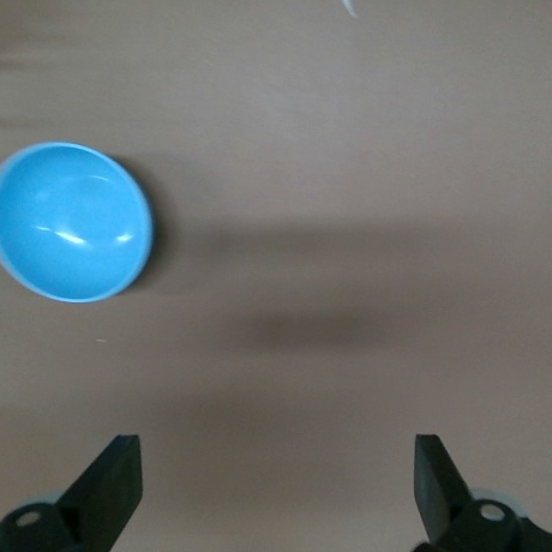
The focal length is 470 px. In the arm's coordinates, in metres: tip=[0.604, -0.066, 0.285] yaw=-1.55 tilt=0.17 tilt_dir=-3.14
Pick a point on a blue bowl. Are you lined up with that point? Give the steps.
Blue bowl: at (69, 221)
Going straight down, the gripper lands at: (298, 255)
Gap right in the image ≈ -0.209 m
Gap up in the image ≈ 0.038 m
Image right, in the arm's axes = (cos(yaw), sin(yaw)) = (cos(-1.55), sin(-1.55)) = (0.021, -1.000)
Image up, in the arm's axes = (-sin(yaw), cos(yaw)) = (1.000, 0.021)
Move = gap right · image right + gap up · image up = -0.209 · (0.021, -1.000) + 0.038 · (1.000, 0.021) = (0.034, 0.210) m
New position = tip + move = (0.604, -0.066) + (0.034, 0.210) = (0.638, 0.144) m
Length of the move = √(0.034² + 0.210²) = 0.213 m
Lined up (within 0.02 m)? 0.213 ≥ 0.02, so no
